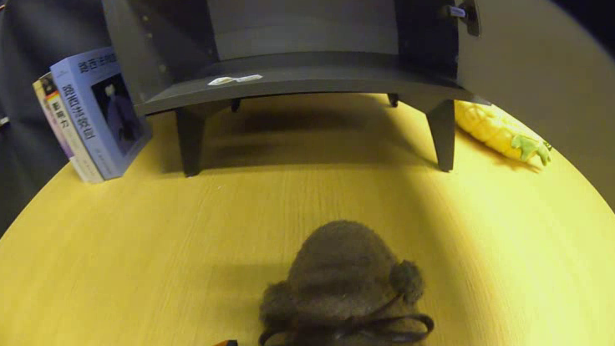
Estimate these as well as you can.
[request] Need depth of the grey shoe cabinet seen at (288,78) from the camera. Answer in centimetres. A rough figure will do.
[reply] It's about 26 cm away.
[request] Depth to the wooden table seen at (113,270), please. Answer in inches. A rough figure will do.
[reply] Maybe 9 in.
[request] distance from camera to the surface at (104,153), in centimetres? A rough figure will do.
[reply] 36 cm, roughly.
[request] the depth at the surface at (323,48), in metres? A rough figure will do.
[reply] It's 0.52 m away.
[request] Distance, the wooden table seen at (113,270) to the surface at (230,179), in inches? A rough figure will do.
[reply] They're about 7 in apart.
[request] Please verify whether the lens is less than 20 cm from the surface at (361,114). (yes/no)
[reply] no
